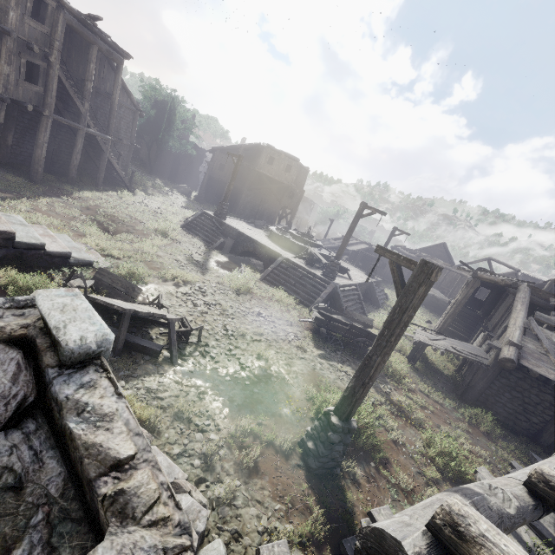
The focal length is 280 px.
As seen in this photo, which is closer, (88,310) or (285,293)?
(88,310)

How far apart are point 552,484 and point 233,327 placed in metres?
8.25

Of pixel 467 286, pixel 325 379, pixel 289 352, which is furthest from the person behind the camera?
pixel 467 286

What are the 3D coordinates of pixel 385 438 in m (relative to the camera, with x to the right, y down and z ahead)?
(2.83, 4.22, 7.27)

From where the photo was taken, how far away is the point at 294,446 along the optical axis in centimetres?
621

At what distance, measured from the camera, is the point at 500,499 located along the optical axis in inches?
137

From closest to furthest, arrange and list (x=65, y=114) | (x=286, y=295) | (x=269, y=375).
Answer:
(x=269, y=375), (x=286, y=295), (x=65, y=114)

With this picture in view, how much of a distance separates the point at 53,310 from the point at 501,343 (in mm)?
16462

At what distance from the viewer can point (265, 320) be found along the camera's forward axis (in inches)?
456

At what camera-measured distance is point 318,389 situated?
8562mm

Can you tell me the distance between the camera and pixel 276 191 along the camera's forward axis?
36469mm

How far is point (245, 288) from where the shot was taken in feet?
44.2

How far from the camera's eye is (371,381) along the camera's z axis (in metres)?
5.45

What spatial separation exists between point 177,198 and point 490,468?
31370 millimetres

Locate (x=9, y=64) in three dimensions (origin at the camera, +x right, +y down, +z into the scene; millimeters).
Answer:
(-12921, -10249, 13359)

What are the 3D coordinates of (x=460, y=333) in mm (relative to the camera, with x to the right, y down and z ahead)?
(12540, 3842, 19062)

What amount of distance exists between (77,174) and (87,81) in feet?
22.9

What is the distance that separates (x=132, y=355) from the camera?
6.77 metres

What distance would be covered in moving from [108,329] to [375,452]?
25.0 ft

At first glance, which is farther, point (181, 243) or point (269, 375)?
point (181, 243)

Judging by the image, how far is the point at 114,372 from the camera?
609 centimetres

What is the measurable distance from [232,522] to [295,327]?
8.09 metres

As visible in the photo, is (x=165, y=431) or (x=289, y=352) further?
(x=289, y=352)
